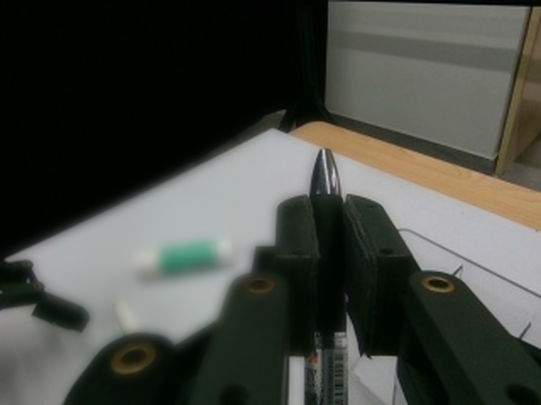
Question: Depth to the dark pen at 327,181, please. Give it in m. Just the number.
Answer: 0.10

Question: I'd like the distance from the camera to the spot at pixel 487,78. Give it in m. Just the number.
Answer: 1.25

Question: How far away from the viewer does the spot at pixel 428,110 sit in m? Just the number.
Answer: 1.46

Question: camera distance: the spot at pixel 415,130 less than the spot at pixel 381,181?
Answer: no

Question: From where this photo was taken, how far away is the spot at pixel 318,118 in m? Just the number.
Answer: 1.54

